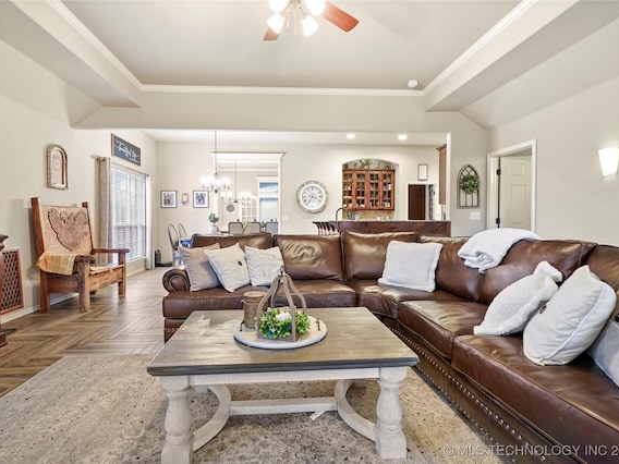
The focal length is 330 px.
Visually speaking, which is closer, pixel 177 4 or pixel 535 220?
pixel 177 4

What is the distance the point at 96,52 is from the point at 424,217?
7.19 meters

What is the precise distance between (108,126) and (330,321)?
436cm

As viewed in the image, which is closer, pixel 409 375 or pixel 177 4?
pixel 409 375

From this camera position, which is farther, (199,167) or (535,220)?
(199,167)

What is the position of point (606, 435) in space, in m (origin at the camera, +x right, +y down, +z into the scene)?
(0.86, 0.59, 0.99)

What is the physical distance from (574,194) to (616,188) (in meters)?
0.46

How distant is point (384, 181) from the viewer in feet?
26.4

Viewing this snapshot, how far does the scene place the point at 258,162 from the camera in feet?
29.1

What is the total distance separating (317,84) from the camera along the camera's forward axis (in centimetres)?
452

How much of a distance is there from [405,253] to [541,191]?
2468 millimetres

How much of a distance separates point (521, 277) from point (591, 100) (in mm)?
2635

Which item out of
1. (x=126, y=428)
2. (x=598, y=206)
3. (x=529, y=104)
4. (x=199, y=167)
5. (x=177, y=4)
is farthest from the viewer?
(x=199, y=167)

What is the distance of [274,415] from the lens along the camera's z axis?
1722mm

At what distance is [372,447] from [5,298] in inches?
148

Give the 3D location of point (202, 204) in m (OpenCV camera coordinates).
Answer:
(-2.56, -0.66, 7.66)

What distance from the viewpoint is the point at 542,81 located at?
374 cm

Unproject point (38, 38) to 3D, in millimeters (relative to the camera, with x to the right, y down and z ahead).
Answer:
(-2392, -1706, 2778)

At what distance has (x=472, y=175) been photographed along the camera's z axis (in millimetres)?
5135

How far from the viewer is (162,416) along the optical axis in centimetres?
169

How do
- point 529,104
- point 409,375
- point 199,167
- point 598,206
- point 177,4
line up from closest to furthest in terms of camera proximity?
1. point 409,375
2. point 177,4
3. point 598,206
4. point 529,104
5. point 199,167

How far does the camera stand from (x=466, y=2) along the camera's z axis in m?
2.90

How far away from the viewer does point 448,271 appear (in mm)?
2798
